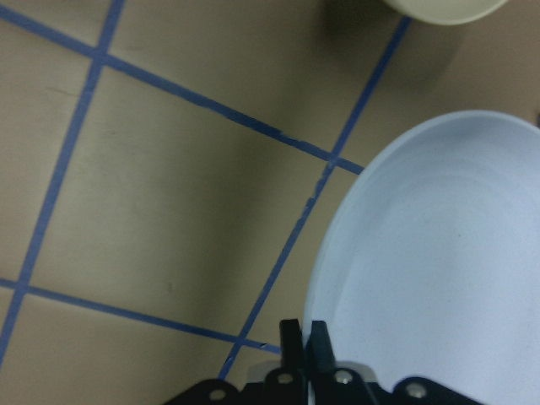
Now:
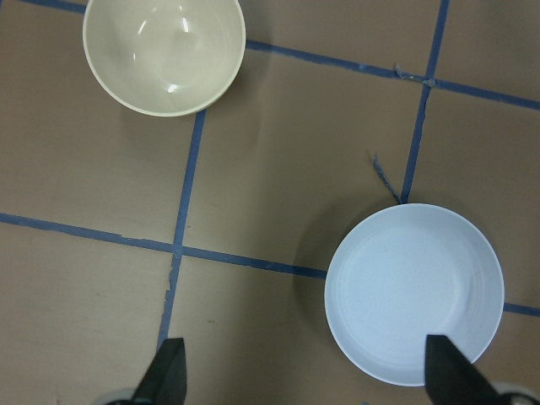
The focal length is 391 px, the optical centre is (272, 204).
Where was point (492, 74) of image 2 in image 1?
out of view
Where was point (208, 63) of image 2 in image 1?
out of view
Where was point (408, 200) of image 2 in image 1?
hidden
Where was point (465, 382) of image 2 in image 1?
on the gripper
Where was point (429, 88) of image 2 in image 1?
out of view
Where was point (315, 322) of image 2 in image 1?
hidden
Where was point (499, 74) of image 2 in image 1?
out of view
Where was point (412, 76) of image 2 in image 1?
out of view
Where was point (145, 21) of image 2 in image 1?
out of view
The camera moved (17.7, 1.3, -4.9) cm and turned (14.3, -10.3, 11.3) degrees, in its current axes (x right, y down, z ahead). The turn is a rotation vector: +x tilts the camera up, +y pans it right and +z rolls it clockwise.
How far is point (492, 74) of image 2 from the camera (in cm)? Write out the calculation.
Match in image 1: out of view, so can't triangulate
Depth ≈ 44.9 cm
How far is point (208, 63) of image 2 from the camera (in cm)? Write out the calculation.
Match in image 1: out of view, so can't triangulate
Depth ≈ 41.8 cm
